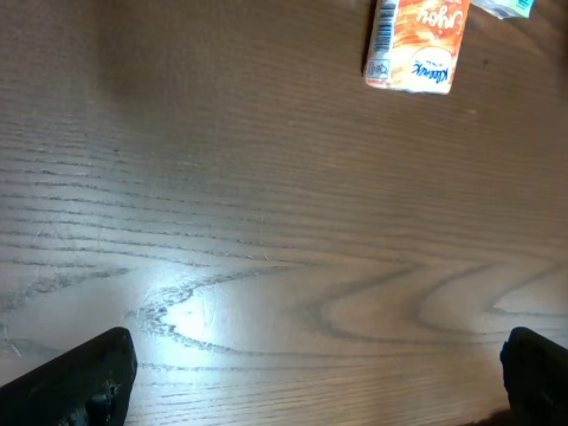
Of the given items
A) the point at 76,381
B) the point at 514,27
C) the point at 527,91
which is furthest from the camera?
the point at 527,91

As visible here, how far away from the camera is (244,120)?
0.234 meters

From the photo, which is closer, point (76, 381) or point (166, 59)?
point (76, 381)

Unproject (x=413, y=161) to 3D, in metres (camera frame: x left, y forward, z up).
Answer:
(-0.099, 0.285, 0.039)

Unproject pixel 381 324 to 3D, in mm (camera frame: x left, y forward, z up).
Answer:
(-85, 327, -97)

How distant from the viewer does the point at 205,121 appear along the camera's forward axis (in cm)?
22.7

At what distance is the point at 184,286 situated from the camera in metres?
0.255

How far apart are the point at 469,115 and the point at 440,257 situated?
4.77 inches

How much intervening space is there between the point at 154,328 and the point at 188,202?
0.088 metres

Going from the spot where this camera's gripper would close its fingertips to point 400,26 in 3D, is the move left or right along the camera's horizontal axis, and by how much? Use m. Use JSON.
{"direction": "right", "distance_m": 0.060}

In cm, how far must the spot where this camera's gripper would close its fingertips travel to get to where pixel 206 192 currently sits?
16.2

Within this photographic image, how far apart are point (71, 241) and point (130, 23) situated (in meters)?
0.122

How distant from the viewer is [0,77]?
0.625 feet

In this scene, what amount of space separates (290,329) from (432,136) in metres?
0.183

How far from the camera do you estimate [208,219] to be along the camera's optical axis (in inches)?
9.68

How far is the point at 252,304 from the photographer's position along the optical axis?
27.7cm

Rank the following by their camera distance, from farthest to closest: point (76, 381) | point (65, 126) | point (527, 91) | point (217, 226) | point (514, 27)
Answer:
point (527, 91)
point (514, 27)
point (217, 226)
point (65, 126)
point (76, 381)

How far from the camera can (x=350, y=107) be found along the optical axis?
254mm

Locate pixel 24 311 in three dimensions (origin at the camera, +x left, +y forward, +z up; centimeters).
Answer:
(14.6, 22.7, -5.6)

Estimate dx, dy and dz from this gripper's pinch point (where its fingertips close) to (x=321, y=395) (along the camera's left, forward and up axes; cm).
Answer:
(-2.6, 23.4, -12.4)

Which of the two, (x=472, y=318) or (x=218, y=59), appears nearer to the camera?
(x=218, y=59)

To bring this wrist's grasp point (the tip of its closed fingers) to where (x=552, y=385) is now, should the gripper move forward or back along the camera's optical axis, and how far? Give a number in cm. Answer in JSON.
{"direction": "back", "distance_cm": 2.4}

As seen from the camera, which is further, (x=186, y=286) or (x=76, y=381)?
(x=186, y=286)

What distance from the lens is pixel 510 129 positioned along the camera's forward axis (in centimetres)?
30.7

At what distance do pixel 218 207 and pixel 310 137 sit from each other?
0.244ft

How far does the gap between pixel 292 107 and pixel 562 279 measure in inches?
14.72

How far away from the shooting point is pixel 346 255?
291 mm
